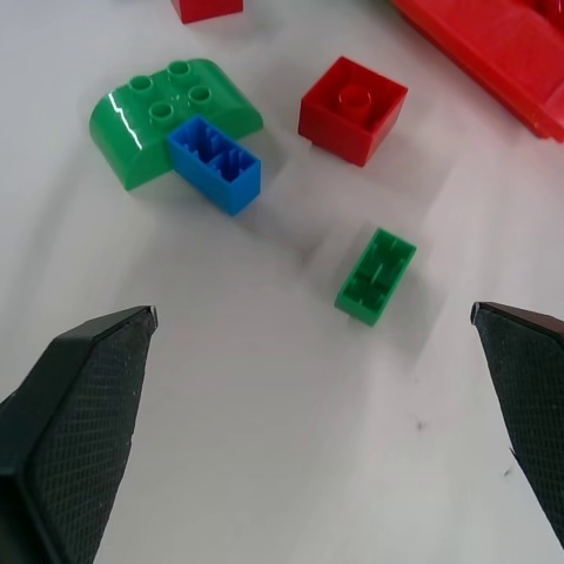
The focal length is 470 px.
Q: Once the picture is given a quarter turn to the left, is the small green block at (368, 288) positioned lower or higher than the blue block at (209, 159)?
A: higher
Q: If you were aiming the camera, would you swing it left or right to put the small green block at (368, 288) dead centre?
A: right
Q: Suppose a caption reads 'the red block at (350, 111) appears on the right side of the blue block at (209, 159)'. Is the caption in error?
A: no
